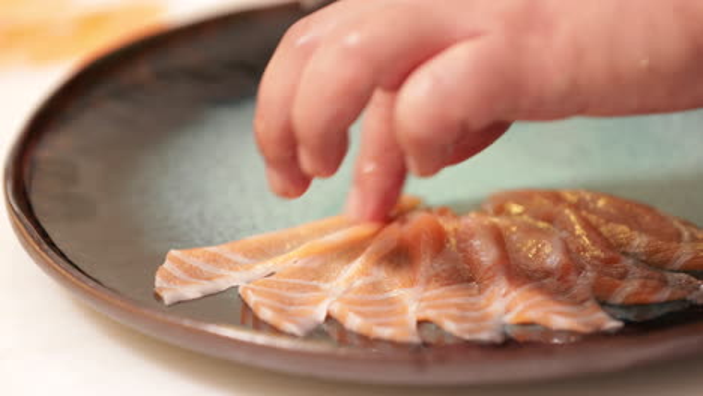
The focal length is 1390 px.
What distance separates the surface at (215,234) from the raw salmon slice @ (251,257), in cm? 3.1 centimetres
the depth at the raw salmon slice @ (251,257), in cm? 40.3 centimetres
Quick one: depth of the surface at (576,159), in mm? 474 millimetres
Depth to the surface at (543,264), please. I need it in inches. 15.2 inches
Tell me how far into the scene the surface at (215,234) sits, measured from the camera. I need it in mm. 431 millimetres
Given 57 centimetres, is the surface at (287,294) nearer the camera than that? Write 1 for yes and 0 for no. 1
